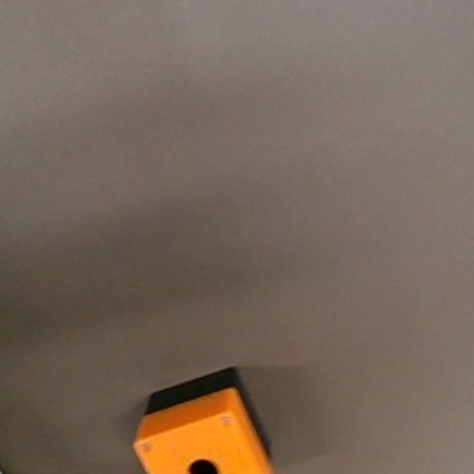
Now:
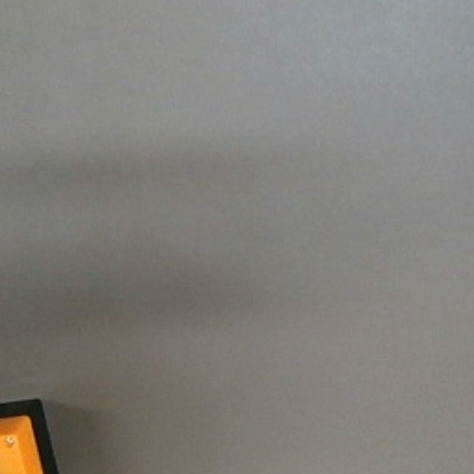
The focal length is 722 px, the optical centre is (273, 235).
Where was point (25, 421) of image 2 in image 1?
[231, 394]
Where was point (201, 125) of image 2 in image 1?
[366, 18]
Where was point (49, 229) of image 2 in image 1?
[211, 178]
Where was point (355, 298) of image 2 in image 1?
out of view
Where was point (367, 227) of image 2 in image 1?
out of view
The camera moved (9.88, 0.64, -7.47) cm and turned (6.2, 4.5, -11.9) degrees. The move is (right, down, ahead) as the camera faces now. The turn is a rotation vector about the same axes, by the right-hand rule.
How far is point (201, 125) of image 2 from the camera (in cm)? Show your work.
Match in image 1: (366, 18)
Lens distortion: small
Without the rotation = (366, 18) rotated by (-6.2, -4.5, 11.9) degrees = (341, 119)
Shift in x = 341 - 201 = 140 px
Pixels from centre = 341 - 273 = 68 px
Depth = (focal length * move right - pixels from centre * move ahead) / shift = (722 * 9.88 - 68 * (-7.47)) / 140 = (7133.36 - (-507.96)) / 140 = 7641.32 / 140 = 54.6 cm
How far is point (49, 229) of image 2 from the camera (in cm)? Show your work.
Match in image 1: (211, 178)
Lens distortion: small
Without the rotation = (211, 178) rotated by (-6.2, -4.5, 11.9) degrees = (159, 238)
Shift in x = 159 - 49 = 110 px
Pixels from centre = 159 - 273 = -114 px
Depth = (focal length * move right - pixels from centre * move ahead) / shift = (722 * 9.88 - (-114) * (-7.47)) / 110 = (7133.36 - 851.58) / 110 = 6281.78 / 110 = 57.1 cm
